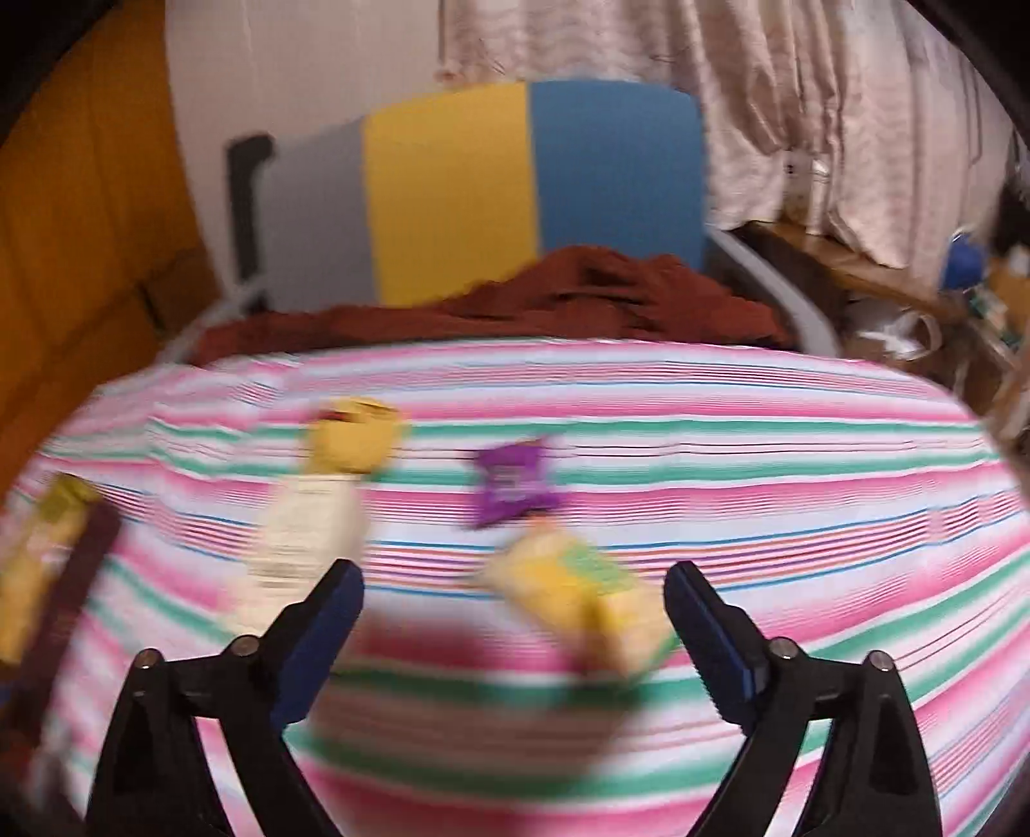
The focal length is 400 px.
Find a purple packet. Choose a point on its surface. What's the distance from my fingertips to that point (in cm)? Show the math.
Where the fingertips would meet: pixel (516, 559), depth ~ 12.9 cm
Purple packet: pixel (515, 483), depth ~ 22.1 cm
Forward = object depth - fingertip depth = 22.1 - 12.9 = 9.2 cm
Right of the fingertips ~ 0.1 cm
Down from the fingertips ~ -1.8 cm
Straight-line distance = sqrt(forward**2 + right**2 + down**2) = sqrt(9.2**2 + 0.1**2 + (-1.8)**2) = 9.4 cm
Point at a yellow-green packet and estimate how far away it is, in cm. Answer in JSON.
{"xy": [573, 586], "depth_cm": 17.9}
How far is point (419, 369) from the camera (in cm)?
35.7
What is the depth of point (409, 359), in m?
0.373
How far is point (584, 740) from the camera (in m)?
0.141
